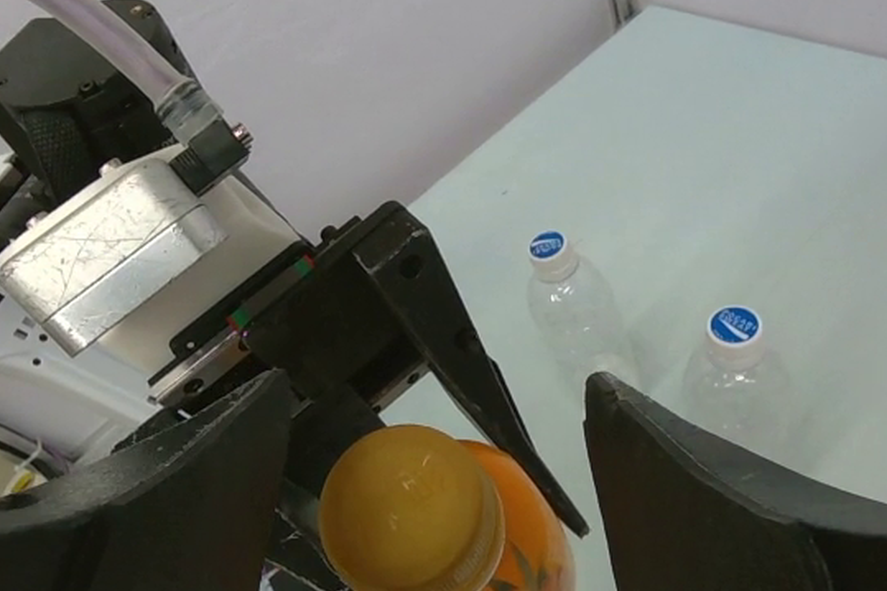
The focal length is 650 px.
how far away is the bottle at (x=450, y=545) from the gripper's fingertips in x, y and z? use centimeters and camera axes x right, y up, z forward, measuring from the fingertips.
(0.3, -3.2, -1.4)

